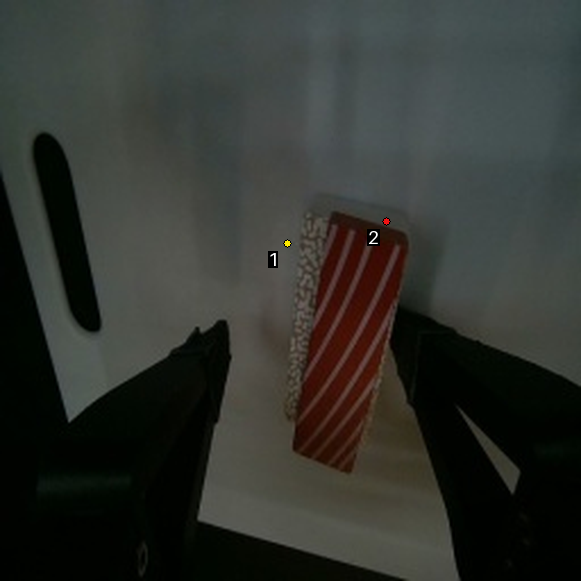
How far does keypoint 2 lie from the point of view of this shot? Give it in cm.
about 11.0 cm

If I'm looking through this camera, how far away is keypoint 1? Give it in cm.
about 12.1 cm

